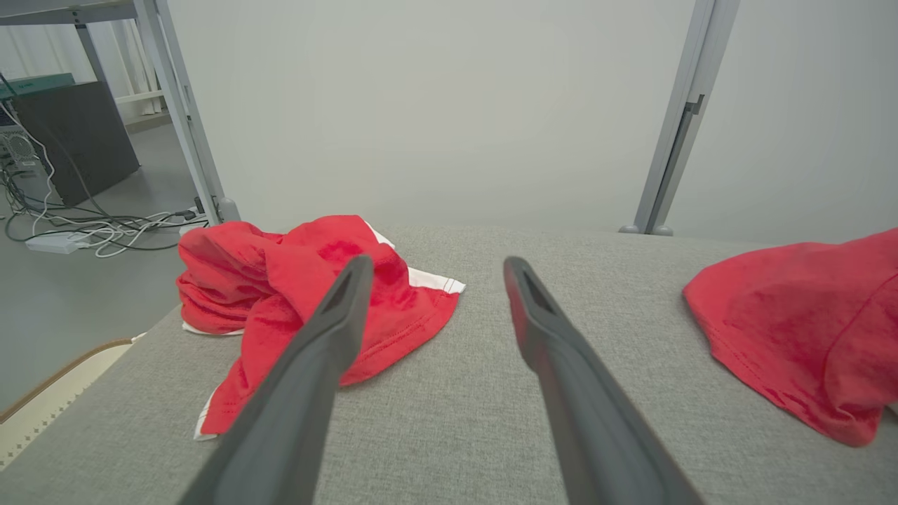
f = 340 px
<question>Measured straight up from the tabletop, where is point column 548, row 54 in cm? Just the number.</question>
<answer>17.5</answer>
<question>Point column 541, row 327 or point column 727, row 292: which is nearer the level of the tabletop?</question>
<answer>point column 727, row 292</answer>
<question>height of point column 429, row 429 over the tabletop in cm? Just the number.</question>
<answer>0.0</answer>
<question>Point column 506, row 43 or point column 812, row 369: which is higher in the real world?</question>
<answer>point column 506, row 43</answer>
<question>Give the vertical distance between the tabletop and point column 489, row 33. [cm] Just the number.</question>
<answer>21.0</answer>
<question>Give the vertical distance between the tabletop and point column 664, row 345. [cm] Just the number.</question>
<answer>0.0</answer>
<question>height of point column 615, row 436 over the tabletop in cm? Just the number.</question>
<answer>15.4</answer>
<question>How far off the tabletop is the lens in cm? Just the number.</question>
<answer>21.2</answer>
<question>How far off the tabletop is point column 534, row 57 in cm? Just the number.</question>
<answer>17.0</answer>
